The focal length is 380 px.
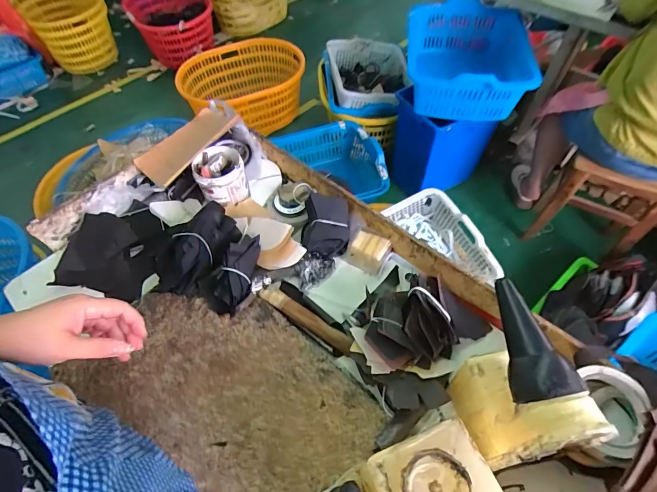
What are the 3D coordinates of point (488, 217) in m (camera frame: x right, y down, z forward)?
(0.672, -0.121, 1.594)

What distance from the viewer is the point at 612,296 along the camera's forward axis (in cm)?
118.0

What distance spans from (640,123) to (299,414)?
3.602 feet

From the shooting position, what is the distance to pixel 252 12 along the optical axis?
94.27 inches

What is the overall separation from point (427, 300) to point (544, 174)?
128.7cm

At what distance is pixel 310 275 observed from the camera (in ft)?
2.199

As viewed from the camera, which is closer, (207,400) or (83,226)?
(207,400)

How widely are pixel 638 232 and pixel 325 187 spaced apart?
1.125 meters

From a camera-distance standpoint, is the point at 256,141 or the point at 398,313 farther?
the point at 256,141

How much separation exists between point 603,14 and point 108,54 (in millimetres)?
2591

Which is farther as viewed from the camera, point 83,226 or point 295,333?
point 83,226

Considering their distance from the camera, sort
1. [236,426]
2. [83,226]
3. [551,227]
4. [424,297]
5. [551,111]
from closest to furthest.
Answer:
[236,426], [424,297], [83,226], [551,111], [551,227]

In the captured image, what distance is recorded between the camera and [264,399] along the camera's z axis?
1.806 feet

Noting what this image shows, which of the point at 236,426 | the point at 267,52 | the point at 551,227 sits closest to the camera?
the point at 236,426

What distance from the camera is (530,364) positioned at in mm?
407

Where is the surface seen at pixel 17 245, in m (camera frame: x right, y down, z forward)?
(-1.060, -0.004, 1.277)

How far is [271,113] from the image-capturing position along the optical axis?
1847 mm

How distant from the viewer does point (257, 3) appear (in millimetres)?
2355

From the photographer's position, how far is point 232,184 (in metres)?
0.716

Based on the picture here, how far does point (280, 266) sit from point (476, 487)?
411 mm

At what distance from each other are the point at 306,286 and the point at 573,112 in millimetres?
1049

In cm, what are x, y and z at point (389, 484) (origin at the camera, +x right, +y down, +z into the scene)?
(6.0, 23.5, 38.9)

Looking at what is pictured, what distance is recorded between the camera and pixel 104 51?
2318 mm
